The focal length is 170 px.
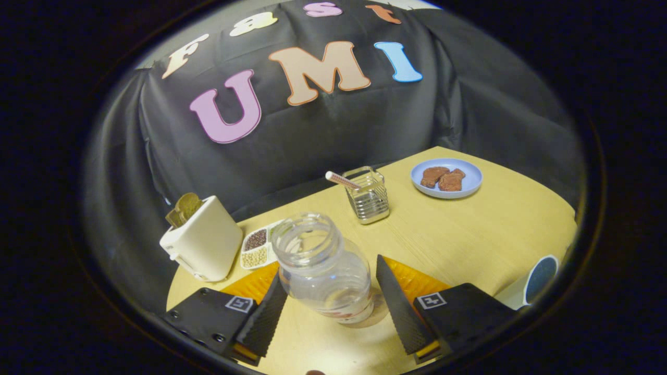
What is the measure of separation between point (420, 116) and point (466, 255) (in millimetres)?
714

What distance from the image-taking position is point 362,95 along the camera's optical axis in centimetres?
55.0

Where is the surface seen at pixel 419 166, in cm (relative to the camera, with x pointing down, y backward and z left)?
(-9.4, -46.0, -23.8)

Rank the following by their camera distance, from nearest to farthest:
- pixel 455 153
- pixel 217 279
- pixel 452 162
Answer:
pixel 217 279
pixel 452 162
pixel 455 153

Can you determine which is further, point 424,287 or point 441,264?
point 441,264

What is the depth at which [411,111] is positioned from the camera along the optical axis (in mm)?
627

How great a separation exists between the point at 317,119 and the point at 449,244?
22.77 inches

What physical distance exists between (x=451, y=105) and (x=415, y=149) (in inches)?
17.76

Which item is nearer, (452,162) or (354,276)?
(354,276)

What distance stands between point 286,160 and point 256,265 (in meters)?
0.431

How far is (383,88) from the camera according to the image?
1.811 ft

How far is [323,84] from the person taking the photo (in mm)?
494

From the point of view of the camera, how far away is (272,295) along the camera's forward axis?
8.4 centimetres

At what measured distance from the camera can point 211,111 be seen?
416 mm

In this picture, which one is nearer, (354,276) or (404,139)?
(354,276)

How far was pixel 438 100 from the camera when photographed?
25.51 inches

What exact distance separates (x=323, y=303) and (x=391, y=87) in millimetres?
789

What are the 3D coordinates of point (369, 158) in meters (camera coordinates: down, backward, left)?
(-0.169, -0.679, -0.127)

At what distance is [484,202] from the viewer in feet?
0.916

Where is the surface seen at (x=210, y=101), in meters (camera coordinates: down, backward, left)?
(-0.388, -0.395, 0.471)

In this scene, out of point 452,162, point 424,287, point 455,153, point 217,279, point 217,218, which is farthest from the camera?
point 455,153

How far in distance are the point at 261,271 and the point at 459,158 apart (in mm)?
671

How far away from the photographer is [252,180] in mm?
587
